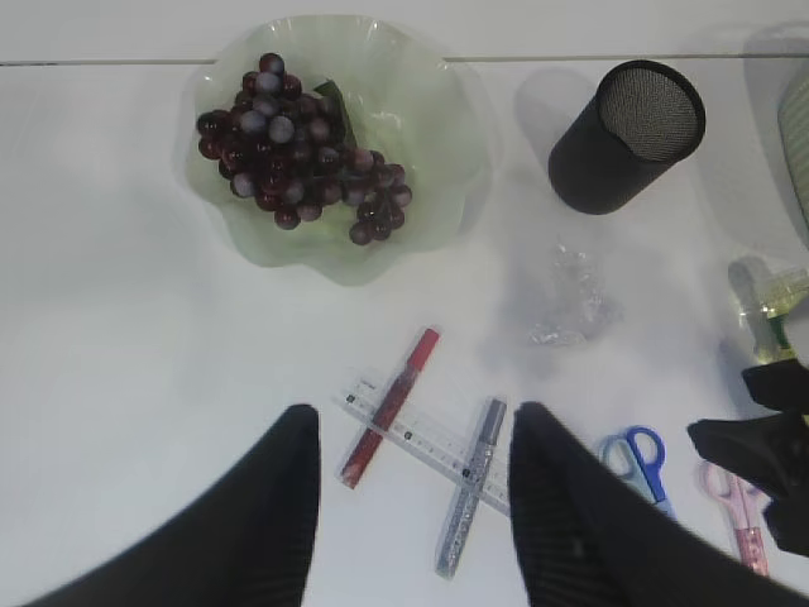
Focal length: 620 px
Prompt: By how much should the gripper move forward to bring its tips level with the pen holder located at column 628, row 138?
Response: 39.7 centimetres.

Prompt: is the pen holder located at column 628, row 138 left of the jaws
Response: no

